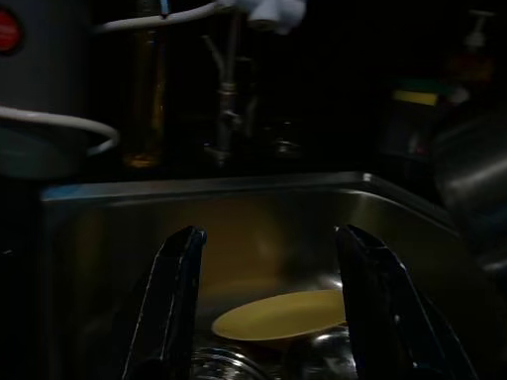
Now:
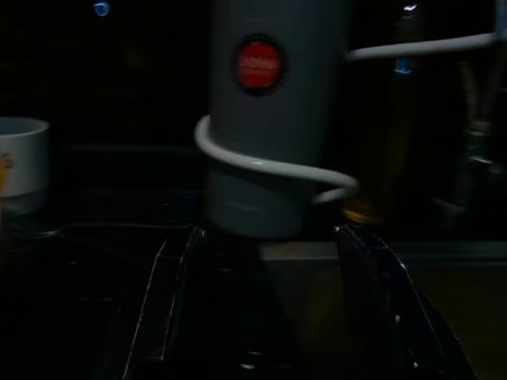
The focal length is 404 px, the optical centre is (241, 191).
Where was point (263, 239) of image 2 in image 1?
[39, 181]
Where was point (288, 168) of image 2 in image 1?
[42, 116]
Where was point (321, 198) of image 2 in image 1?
[98, 149]
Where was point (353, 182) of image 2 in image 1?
[108, 129]
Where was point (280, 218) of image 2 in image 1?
[49, 161]
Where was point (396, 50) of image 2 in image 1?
[132, 23]
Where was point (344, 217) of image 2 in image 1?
[123, 164]
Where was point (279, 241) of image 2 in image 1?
[55, 182]
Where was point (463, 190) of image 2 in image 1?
[223, 139]
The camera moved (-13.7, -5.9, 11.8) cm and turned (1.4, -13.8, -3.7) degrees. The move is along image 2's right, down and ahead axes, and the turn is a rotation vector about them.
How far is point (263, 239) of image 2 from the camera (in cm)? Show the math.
Match in image 1: (39, 181)
Lens distortion: small
Without the rotation = (39, 181) rotated by (-1.4, 13.8, 3.7) degrees = (150, 182)
Disparity in x = 150 - 263 = -113 px
Pixels from centre = 150 - 241 = -91 px
Depth = (focal length · move right - pixels from centre · move ahead) / disparity = (404 · (-13.7) - (-91) · 11.8) / (-113) = (-5534.8 - (-1073.8)) / (-113) = -4461 / (-113) = 39.5 cm
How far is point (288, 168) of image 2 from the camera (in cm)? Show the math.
Match in image 1: (42, 116)
Lens distortion: small
Without the rotation = (42, 116) rotated by (-1.4, 13.8, 3.7) degrees = (157, 123)
Disparity in x = 157 - 288 = -131 px
Pixels from centre = 157 - 241 = -84 px
Depth = (focal length · move right - pixels from centre · move ahead) / disparity = (404 · (-13.7) - (-84) · 11.8) / (-131) = (-5534.8 - (-991.2)) / (-131) = -4543.6 / (-131) = 34.7 cm
